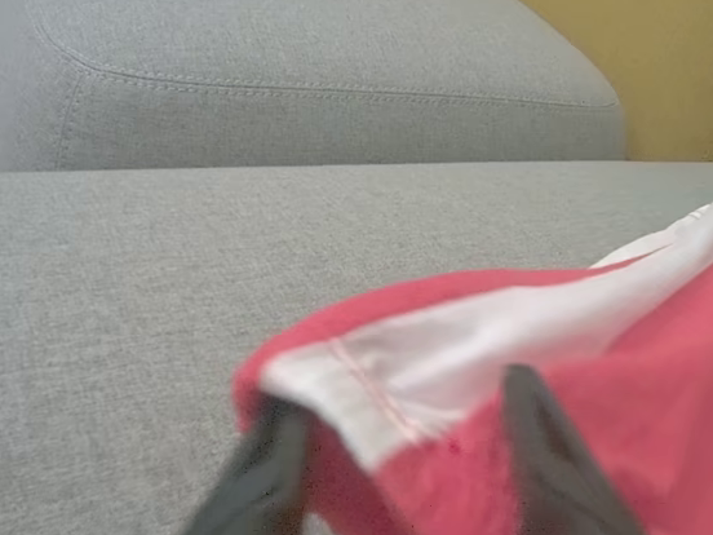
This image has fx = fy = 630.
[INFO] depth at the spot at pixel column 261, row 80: 0.461 meters
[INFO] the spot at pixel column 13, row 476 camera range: 0.146 meters
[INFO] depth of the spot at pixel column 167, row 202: 0.258 meters
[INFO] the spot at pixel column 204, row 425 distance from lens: 0.166 meters
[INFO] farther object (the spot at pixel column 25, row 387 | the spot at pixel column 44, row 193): the spot at pixel column 44, row 193
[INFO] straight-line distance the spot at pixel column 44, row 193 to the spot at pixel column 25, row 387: 0.106 meters
